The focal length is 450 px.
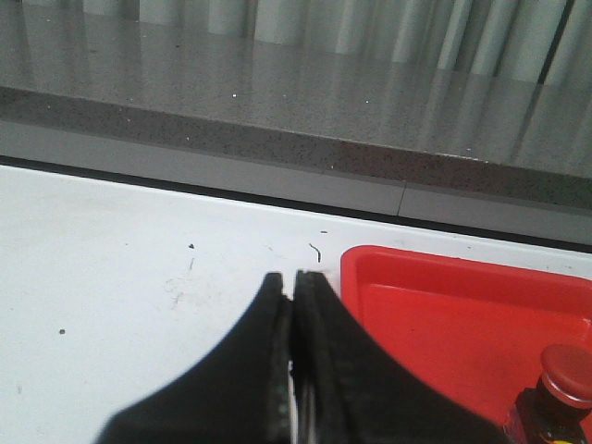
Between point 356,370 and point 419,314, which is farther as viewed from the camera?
point 419,314

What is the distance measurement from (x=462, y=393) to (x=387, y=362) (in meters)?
0.29

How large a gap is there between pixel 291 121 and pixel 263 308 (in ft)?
1.50

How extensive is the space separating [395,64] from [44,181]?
0.82 m

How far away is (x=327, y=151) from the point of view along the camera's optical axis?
0.51m

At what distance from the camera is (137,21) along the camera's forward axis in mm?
1089

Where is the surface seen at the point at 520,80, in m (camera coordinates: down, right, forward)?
(-0.287, 0.533, 1.091)

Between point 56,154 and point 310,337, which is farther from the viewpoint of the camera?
point 56,154

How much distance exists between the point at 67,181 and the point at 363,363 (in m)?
0.54

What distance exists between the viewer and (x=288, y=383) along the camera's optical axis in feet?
0.26

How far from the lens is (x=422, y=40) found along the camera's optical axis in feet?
3.65

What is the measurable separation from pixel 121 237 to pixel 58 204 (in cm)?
9.4

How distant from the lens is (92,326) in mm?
337

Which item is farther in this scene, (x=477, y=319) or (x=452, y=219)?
(x=452, y=219)

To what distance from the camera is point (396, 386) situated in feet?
0.23

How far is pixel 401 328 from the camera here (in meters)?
0.38

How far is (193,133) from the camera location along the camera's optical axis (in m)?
0.52

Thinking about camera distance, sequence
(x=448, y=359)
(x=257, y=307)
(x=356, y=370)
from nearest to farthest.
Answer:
(x=356, y=370) < (x=257, y=307) < (x=448, y=359)

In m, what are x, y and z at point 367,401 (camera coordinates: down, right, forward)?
(0.029, 0.010, 0.065)

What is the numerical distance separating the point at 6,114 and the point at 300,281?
21.47 inches

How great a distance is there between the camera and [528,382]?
34.4 cm

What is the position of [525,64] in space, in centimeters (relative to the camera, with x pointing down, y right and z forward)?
(-32.9, 54.9, 109.7)

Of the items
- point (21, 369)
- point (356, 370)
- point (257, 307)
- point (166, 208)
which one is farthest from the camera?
point (166, 208)
